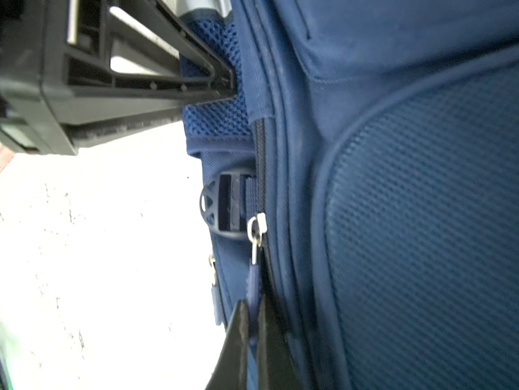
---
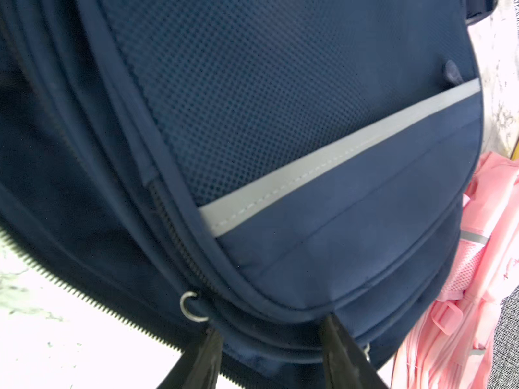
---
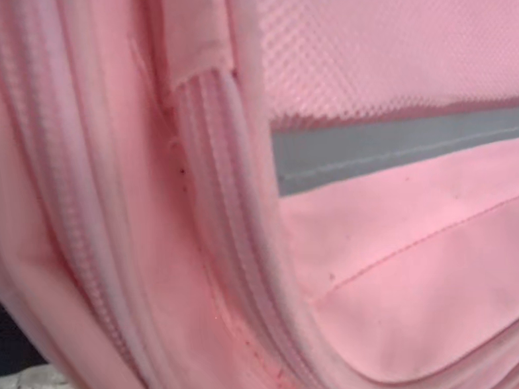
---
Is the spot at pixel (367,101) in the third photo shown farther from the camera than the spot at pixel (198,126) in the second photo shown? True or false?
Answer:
true
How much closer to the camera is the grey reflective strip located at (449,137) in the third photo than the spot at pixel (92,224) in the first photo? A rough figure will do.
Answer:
2 inches
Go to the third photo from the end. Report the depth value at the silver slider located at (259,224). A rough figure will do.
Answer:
3 inches
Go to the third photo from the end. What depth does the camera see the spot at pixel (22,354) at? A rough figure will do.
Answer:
8 inches
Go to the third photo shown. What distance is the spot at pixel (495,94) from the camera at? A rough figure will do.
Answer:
6 inches
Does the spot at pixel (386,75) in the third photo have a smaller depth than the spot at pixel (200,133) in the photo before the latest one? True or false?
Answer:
false
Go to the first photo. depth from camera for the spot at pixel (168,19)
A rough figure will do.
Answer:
4 inches
